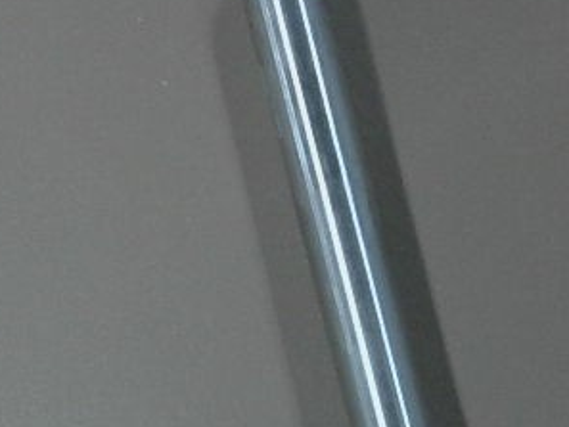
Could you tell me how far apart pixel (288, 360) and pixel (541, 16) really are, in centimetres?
~13.6 cm
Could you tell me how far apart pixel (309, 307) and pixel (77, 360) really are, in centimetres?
~7.5 cm
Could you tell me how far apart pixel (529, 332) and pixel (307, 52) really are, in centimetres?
~11.7 cm
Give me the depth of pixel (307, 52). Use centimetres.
~26.2 cm
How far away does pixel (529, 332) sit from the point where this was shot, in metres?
~0.293 m
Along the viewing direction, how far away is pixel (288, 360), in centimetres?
~28.6 cm
